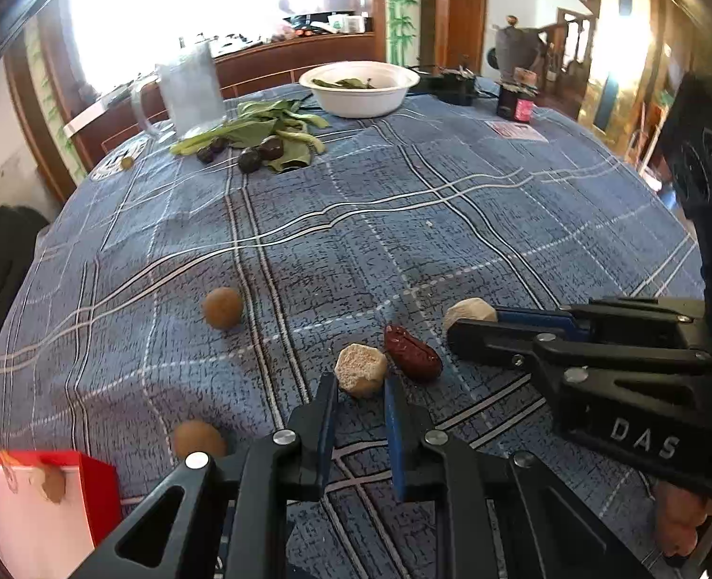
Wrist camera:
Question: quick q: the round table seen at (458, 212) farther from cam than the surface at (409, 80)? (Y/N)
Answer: N

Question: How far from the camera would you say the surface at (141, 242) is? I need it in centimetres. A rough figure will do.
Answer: ~19 centimetres

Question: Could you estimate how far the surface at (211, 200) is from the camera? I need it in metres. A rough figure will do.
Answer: ~0.22 metres

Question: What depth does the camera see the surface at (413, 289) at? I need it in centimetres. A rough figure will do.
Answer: ~16 centimetres

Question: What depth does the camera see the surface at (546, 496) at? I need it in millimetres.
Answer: ~47 millimetres

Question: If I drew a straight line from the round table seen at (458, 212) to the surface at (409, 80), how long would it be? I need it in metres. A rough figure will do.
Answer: ~0.24 metres

